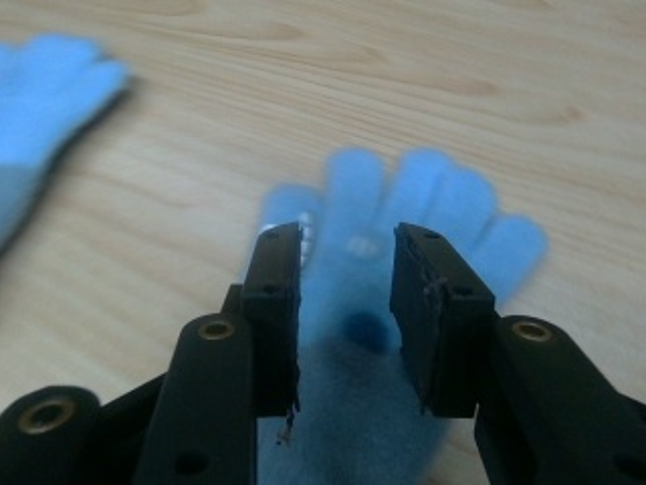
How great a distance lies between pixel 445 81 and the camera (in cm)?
17.9

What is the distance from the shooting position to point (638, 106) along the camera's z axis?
17.5cm

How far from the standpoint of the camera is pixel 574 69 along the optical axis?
0.183 metres

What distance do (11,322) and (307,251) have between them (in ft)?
0.321

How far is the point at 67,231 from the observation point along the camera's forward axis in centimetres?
14.9

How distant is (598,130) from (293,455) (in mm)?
160

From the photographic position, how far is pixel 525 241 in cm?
14.7

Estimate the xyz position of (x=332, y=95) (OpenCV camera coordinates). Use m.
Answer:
(0.004, -0.059, 0.176)

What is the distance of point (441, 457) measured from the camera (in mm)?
104

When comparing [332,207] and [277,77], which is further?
[277,77]

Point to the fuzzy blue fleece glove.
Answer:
(402, 213)

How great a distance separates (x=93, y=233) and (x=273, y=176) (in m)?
0.066

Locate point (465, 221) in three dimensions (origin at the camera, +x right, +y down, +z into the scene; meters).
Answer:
(0.047, -0.007, 0.148)

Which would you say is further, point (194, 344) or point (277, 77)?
point (277, 77)

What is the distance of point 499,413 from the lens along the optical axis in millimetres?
68

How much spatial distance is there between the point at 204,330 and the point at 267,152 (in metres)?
0.105

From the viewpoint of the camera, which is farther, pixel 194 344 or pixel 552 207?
pixel 552 207

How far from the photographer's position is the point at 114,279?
0.466 feet
